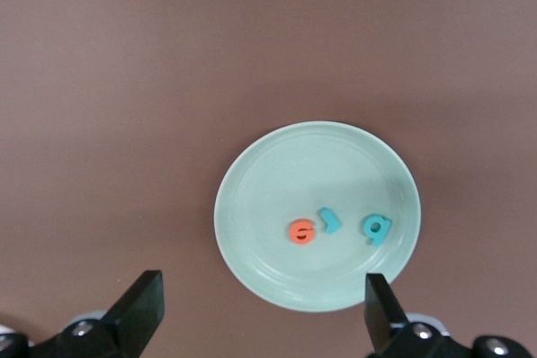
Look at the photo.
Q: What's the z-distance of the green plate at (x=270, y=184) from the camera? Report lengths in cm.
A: About 35.3 cm.
